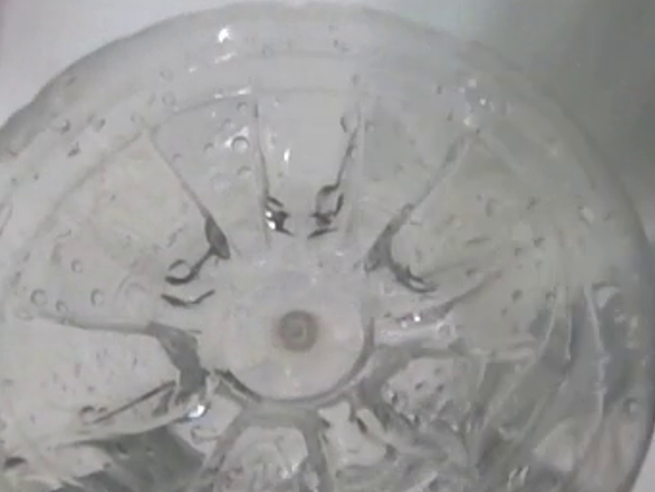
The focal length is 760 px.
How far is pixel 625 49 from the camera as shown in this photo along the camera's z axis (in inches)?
5.65

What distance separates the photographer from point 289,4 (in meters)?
0.168

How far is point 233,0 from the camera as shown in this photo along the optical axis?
0.173 metres

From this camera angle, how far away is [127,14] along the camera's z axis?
191 millimetres

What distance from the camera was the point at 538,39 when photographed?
0.150 m

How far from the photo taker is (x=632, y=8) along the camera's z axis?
13.6 centimetres

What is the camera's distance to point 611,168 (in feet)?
0.549
